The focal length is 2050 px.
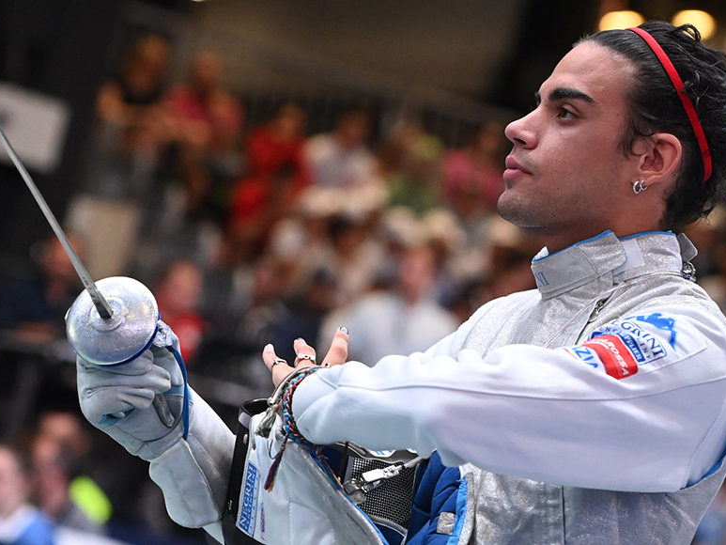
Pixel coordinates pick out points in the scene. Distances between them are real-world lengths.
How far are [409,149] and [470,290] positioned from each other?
2.09 metres

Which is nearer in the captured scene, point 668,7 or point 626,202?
point 626,202

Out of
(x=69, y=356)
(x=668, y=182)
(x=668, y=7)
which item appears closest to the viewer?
(x=668, y=182)

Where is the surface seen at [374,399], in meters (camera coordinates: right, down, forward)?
(0.02, 0.18, 2.82)

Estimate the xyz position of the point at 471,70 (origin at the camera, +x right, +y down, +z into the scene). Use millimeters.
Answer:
(1081, -2017, 20514)

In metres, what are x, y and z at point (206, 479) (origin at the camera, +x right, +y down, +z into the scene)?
(-0.28, 0.37, 3.71)

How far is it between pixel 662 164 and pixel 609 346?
2.15 feet

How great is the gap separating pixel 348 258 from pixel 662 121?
30.5 feet

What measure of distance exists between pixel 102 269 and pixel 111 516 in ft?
8.38

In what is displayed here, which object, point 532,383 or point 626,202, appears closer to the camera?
point 532,383

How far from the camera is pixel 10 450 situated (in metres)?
9.65

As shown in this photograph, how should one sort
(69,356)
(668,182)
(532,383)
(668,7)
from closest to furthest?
(532,383) < (668,182) < (69,356) < (668,7)

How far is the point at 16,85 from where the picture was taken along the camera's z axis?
12870 mm

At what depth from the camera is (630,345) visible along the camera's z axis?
288 cm

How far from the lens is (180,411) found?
3.65m

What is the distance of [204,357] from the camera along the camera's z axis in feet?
36.1

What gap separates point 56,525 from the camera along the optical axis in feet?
28.8

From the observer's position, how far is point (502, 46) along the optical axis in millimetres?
20420

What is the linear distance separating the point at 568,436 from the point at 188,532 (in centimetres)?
779

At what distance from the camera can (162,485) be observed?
3674mm

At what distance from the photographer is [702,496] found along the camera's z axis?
125 inches

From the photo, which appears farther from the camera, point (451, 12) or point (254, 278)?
point (451, 12)

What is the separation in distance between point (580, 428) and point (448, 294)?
10206 mm
